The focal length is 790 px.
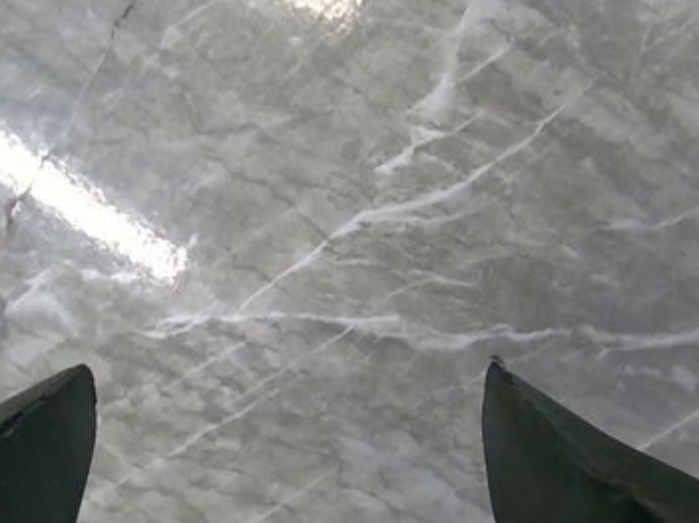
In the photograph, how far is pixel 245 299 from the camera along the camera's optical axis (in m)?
0.24

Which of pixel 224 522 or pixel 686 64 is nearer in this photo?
pixel 686 64

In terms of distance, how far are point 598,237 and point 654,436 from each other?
0.07 metres

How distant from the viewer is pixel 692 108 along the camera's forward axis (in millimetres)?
222

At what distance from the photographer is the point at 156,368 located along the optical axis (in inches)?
9.88

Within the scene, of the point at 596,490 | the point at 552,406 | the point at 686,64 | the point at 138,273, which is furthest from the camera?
the point at 138,273

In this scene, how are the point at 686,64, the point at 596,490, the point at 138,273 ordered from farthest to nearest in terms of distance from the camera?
the point at 138,273, the point at 686,64, the point at 596,490

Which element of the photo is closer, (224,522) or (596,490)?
(596,490)

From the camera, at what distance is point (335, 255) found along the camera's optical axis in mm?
239

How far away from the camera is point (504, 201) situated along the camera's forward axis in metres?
0.23

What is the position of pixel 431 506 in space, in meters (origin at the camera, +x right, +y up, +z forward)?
(0.026, -0.079, 0.251)

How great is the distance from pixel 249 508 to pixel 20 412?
0.16 meters

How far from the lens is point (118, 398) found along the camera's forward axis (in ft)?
0.83

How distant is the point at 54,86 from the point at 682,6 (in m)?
0.18

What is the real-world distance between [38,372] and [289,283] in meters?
0.09

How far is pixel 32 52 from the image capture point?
0.771 ft

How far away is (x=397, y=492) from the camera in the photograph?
25.2cm

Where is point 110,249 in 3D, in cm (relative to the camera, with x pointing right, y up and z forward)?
(-7.6, 0.4, 24.5)

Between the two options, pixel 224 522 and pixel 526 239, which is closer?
pixel 526 239

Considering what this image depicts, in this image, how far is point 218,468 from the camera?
0.26 metres

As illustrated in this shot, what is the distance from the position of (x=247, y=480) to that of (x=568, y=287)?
0.392ft

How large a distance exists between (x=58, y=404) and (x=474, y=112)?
0.15 metres

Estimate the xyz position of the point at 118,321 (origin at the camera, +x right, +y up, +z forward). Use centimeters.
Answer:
(-7.5, -1.9, 24.9)
